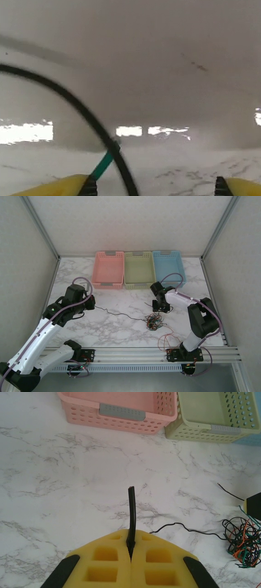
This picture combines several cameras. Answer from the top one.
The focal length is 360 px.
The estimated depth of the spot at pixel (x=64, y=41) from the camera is 9.7 cm.
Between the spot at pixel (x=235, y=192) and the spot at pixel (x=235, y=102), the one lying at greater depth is the spot at pixel (x=235, y=102).
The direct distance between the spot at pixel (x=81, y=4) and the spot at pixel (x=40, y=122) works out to 3.7 cm.
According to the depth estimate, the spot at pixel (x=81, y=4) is 9.2 cm from the camera.
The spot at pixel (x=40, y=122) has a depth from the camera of 10.8 cm.
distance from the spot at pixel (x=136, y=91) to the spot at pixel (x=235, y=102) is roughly 2.8 cm
